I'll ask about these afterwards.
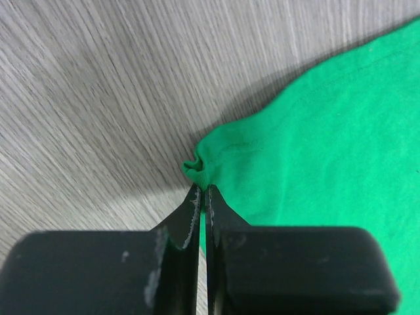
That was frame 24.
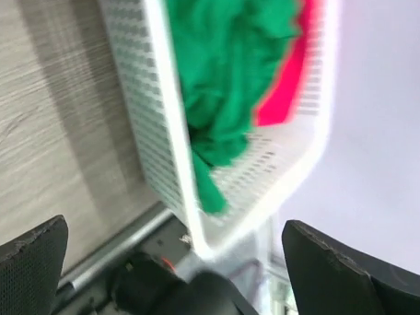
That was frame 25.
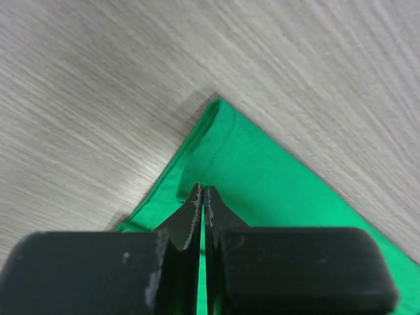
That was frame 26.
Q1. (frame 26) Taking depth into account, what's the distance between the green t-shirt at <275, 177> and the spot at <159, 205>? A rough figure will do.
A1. 106mm

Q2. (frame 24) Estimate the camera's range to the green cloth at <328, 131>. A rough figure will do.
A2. 171mm

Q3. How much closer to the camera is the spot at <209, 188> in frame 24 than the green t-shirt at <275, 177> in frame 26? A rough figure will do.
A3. 95mm

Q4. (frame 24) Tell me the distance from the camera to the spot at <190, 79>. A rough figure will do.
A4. 130mm

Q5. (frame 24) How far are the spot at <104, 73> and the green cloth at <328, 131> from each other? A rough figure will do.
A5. 140mm

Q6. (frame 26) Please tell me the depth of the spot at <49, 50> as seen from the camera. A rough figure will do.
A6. 157mm

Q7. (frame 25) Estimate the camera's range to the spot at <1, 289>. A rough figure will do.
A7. 86mm

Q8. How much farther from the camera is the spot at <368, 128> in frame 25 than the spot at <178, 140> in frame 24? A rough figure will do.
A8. 336mm

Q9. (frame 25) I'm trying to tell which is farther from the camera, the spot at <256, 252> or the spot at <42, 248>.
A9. the spot at <256, 252>

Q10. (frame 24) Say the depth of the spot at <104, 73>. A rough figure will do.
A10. 116mm

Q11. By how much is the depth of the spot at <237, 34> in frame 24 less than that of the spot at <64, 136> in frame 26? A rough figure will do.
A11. 51mm

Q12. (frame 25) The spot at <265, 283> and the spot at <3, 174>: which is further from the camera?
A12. the spot at <265, 283>

